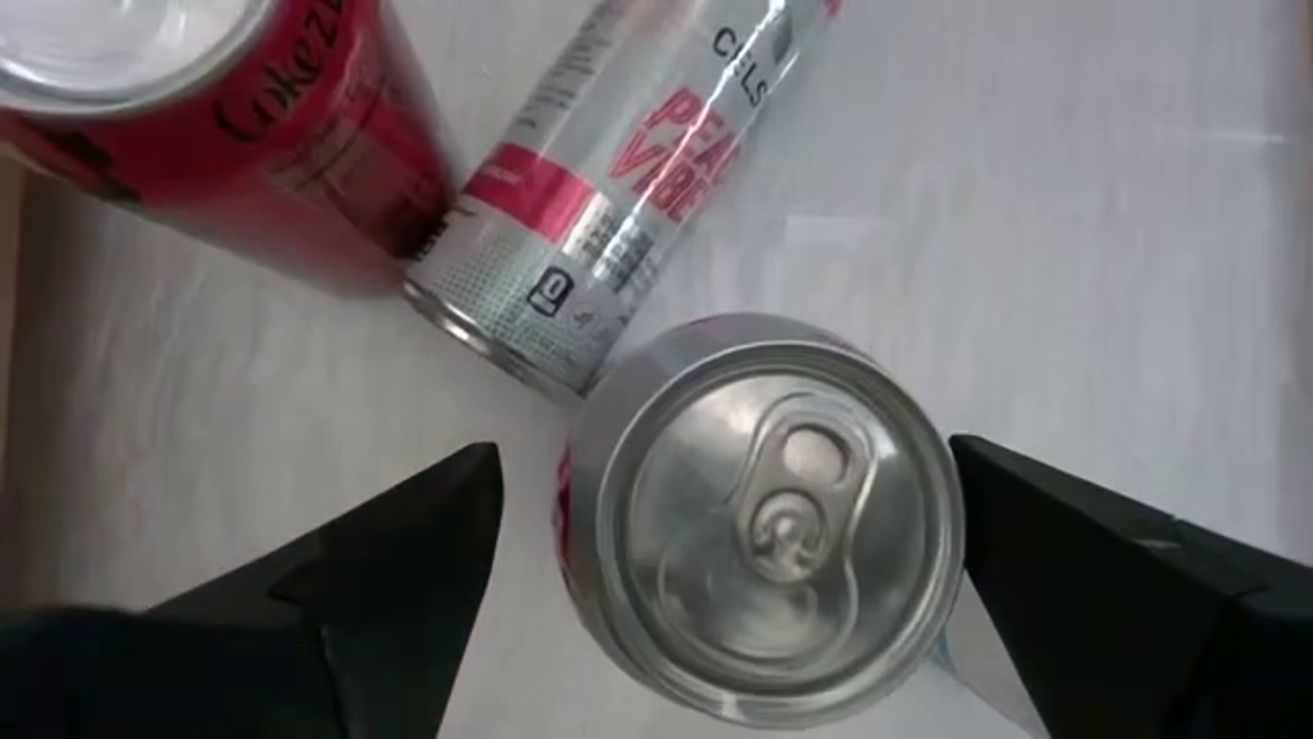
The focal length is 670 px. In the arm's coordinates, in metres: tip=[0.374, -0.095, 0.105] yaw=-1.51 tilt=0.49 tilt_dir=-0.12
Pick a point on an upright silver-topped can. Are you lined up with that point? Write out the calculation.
Upright silver-topped can: at (760, 520)
Going straight down, the gripper lands at: (718, 480)
Offset right in the picture ≈ 0.002 m
Offset up in the picture ≈ -0.005 m
Picture right, in the arm's axes = (cos(yaw), sin(yaw)) = (cos(-1.51), sin(-1.51)) = (0.061, -0.998)
Picture up, in the arm's axes = (-sin(yaw), cos(yaw)) = (0.998, 0.061)
Move = offset right × picture right + offset up × picture up = 0.002 × (0.061, -0.998) + (-0.005) × (0.998, 0.061) = (-0.005, -0.002) m
Target = tip + move = (0.374, -0.095) + (-0.005, -0.002) = (0.369, -0.097) m
Length of the move = √((-0.005)² + (-0.002)²) = 0.005 m
Lined up (within 0.02 m)? 0.005 < 0.02, so yes
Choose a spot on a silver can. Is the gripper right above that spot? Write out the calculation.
Silver can: at (614, 185)
Going straight down, the gripper lands at: (718, 480)
Offset right in the picture ≈ -0.016 m
Offset up in the picture ≈ 0.068 m
Picture right, in the arm's axes = (cos(yaw), sin(yaw)) = (cos(-1.51), sin(-1.51)) = (0.061, -0.998)
Picture up, in the arm's axes = (-sin(yaw), cos(yaw)) = (0.998, 0.061)
Move = offset right × picture right + offset up × picture up = -0.016 × (0.061, -0.998) + 0.068 × (0.998, 0.061) = (0.067, 0.020) m
Target = tip + move = (0.374, -0.095) + (0.067, 0.020) = (0.441, -0.075) m
Length of the move = √(0.067² + 0.020²) = 0.070 m
Lined up (within 0.02 m)? 0.070 ≥ 0.02, so no
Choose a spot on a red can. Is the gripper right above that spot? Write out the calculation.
Red can: at (226, 124)
Going straight down, the gripper lands at: (718, 480)
Offset right in the picture ≈ -0.074 m
Offset up in the picture ≈ 0.051 m
Picture right, in the arm's axes = (cos(yaw), sin(yaw)) = (cos(-1.51), sin(-1.51)) = (0.061, -0.998)
Picture up, in the arm's axes = (-sin(yaw), cos(yaw)) = (0.998, 0.061)
Move = offset right × picture right + offset up × picture up = -0.074 × (0.061, -0.998) + 0.051 × (0.998, 0.061) = (0.046, 0.077) m
Target = tip + move = (0.374, -0.095) + (0.046, 0.077) = (0.420, -0.018) m
Length of the move = √(0.046² + 0.077²) = 0.090 m
Lined up (within 0.02 m)? 0.090 ≥ 0.02, so no
